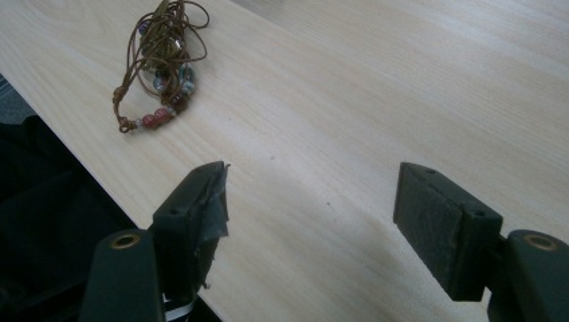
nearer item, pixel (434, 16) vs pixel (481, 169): Pixel (481, 169).
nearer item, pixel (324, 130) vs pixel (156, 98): Pixel (324, 130).
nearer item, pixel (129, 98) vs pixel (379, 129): Pixel (379, 129).
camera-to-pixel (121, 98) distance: 0.162 meters.
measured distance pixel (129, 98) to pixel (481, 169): 0.193 meters.
